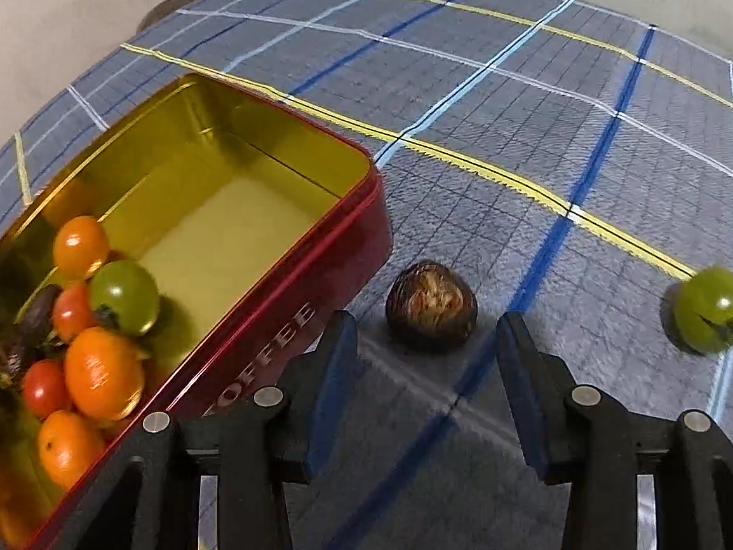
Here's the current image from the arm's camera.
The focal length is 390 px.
**Question:** Which direction, right or left, would a robot push the green tomato near (122, 290) to get it to the small dark brown fruit near (429, 304)?
[A] left [B] right
**Answer:** B

**Question:** The small dark brown fruit near (429, 304) wider than 7.4 cm?
[A] Yes [B] No
**Answer:** B

